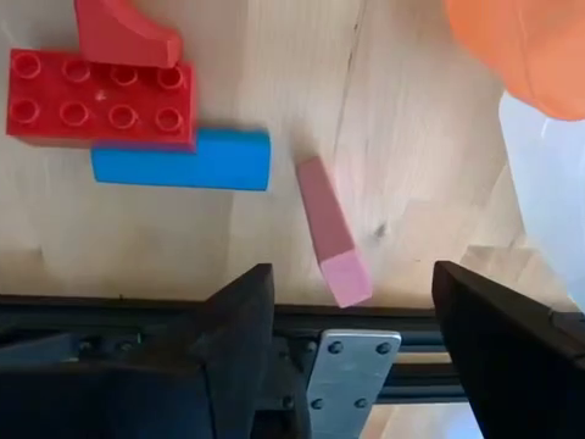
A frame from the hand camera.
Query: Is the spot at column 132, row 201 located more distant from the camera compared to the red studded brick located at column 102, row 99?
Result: yes
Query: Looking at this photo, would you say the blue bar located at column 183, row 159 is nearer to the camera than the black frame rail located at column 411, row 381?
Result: yes
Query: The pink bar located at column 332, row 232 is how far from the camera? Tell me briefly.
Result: Looks like 141 millimeters.
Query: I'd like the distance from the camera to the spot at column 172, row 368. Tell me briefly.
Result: Around 55 millimeters.
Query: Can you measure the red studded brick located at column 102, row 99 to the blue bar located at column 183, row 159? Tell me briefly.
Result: 39 millimeters or so.
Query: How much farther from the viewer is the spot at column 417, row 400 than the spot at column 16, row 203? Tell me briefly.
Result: About 89 millimeters further away.
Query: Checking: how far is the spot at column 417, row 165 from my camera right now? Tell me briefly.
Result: Roughly 201 millimeters from the viewpoint.
